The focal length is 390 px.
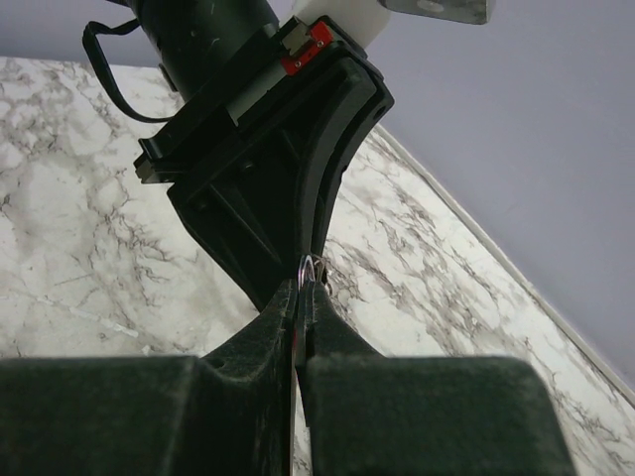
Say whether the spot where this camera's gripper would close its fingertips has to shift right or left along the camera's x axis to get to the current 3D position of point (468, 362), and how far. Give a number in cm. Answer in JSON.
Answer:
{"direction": "right", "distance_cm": 2.0}

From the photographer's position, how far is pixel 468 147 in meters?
0.679

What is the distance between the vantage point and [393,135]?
2.644ft

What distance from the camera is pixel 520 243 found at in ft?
2.096

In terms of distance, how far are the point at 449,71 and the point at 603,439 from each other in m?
0.586

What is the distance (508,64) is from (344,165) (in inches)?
21.84

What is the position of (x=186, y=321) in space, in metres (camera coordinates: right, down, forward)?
(-0.126, 0.077, 0.368)

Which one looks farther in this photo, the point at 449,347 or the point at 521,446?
the point at 449,347

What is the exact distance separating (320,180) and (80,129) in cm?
44.5

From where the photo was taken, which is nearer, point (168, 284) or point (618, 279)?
point (168, 284)

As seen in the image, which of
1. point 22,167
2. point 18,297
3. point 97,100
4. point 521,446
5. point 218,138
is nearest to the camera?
point 521,446

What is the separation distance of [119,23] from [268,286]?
2.058 feet

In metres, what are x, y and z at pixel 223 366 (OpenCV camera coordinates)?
(-0.018, 0.023, 0.072)

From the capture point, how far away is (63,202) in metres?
0.406

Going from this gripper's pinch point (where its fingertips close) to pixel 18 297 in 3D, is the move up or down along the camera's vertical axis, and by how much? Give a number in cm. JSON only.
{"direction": "down", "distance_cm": 3.1}

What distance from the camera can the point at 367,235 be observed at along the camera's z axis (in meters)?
0.549

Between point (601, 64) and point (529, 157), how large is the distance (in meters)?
0.146

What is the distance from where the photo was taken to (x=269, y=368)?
2.80 inches

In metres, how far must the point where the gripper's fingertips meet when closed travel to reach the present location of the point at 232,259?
0.047

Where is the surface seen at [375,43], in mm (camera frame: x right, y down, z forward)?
(116, -405, 798)

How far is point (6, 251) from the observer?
35.0 cm

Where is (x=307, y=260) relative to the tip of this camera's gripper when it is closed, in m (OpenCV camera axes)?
(0.001, -0.009, 0.024)

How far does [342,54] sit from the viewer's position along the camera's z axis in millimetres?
135

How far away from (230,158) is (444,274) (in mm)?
458

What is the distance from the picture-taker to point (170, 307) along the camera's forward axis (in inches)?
14.61

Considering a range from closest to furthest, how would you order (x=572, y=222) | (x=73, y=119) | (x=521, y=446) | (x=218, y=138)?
(x=521, y=446), (x=218, y=138), (x=73, y=119), (x=572, y=222)

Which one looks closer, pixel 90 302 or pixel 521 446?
pixel 521 446
